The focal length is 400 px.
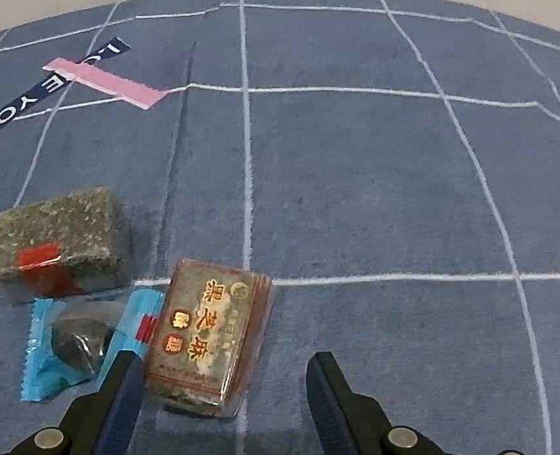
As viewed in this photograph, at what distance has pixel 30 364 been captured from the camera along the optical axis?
12.2 centimetres

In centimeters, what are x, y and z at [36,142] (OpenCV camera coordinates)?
(-14.6, -5.5, 20.8)

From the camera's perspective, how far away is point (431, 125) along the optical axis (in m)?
0.22

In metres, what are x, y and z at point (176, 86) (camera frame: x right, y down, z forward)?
(-0.062, -0.089, 0.232)

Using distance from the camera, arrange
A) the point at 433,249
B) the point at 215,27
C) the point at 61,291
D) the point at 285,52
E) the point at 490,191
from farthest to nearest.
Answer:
the point at 215,27 > the point at 285,52 > the point at 490,191 > the point at 433,249 > the point at 61,291

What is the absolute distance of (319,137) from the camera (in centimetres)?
20.7

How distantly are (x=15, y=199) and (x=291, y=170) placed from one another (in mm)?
148

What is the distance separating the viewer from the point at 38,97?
237 millimetres

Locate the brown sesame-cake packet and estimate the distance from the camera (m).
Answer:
[210, 344], 0.122 m

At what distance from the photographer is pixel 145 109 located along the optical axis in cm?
22.1

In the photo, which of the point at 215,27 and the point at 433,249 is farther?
the point at 215,27

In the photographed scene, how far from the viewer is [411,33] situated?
28.1 centimetres

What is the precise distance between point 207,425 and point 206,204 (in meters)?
0.10

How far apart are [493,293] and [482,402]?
0.05 m

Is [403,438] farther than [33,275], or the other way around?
[33,275]

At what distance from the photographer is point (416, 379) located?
0.451 ft

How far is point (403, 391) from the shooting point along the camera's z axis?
0.442 feet

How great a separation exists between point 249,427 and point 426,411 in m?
0.07
